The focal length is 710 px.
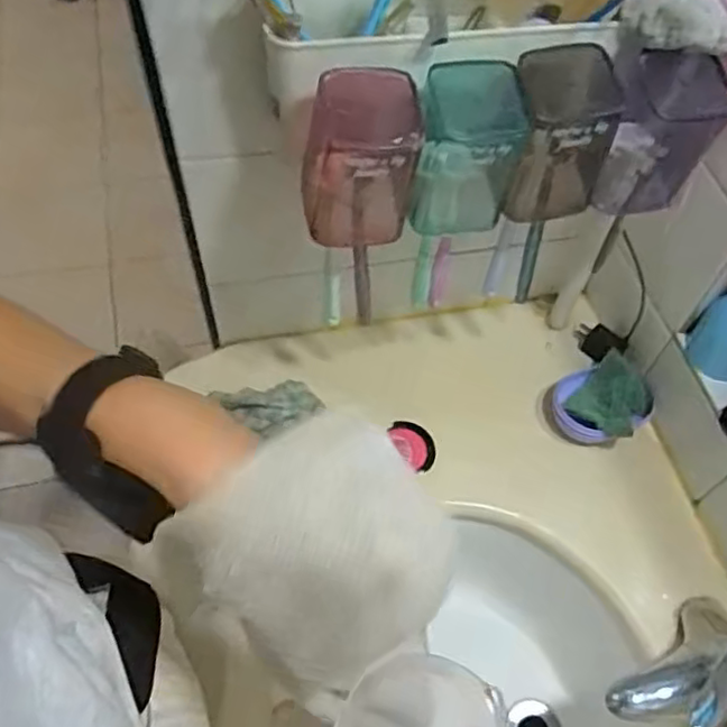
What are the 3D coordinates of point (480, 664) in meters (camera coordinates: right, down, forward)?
(0.129, 0.330, 0.757)

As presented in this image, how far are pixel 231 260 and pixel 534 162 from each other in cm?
29.9

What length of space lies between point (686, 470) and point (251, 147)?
1.690ft

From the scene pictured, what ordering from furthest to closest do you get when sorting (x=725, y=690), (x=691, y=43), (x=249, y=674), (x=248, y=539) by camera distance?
(x=249, y=674)
(x=725, y=690)
(x=691, y=43)
(x=248, y=539)

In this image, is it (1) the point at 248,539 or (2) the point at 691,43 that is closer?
(1) the point at 248,539

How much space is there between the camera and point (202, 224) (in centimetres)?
63.7

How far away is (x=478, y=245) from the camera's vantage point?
727mm

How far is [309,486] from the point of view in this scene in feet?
1.104

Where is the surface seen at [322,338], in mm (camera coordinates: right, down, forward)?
(-44, -27, 772)

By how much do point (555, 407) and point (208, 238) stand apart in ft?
1.227

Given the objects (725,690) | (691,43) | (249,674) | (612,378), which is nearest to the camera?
(691,43)

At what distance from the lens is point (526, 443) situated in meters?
0.731

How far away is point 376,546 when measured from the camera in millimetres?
340

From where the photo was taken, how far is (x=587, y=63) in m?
0.484

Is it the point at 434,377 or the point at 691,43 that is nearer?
the point at 691,43

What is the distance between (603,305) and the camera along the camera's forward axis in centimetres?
82.0

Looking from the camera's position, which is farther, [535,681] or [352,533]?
[535,681]

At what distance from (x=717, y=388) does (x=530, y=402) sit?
18.3cm

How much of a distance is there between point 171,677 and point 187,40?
0.410 metres

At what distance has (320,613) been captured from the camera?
33.8 centimetres

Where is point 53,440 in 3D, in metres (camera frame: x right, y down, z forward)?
(-0.149, 0.037, 0.348)

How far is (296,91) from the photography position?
47.0 centimetres

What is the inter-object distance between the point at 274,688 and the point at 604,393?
0.425 metres
